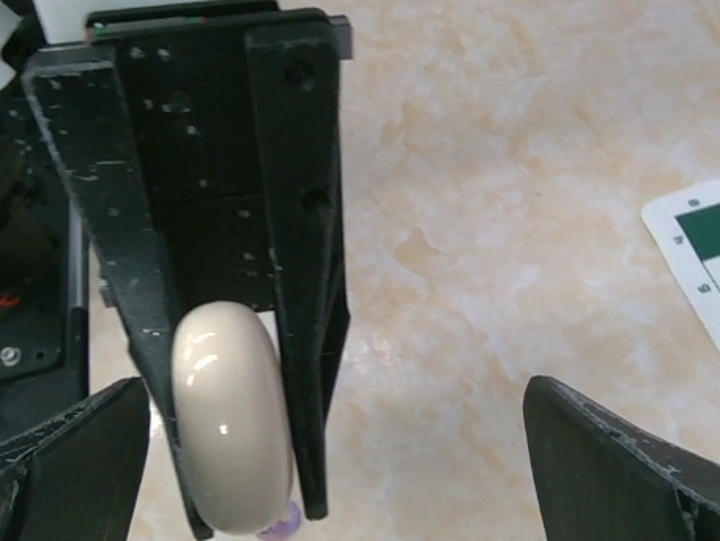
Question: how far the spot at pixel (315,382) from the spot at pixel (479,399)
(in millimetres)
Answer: 262

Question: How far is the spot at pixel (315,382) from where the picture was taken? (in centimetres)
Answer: 17.7

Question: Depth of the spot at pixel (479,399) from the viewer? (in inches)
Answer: 16.5

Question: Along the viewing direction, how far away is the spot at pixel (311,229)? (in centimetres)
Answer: 17.6

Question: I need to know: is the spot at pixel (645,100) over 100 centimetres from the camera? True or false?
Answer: false

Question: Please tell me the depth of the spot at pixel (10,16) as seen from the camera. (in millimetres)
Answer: 257

